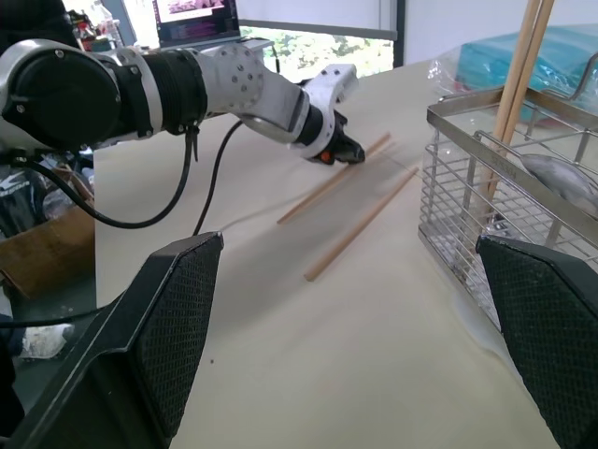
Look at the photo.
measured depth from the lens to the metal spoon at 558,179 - 18.2 cm
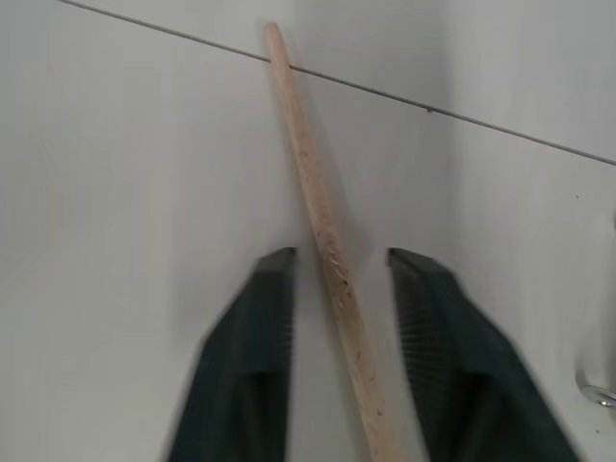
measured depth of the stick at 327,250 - 10.2 cm
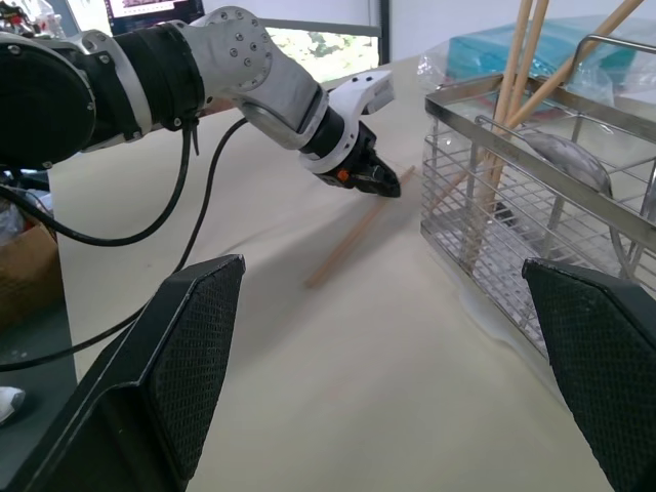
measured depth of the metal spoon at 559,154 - 20.0 cm
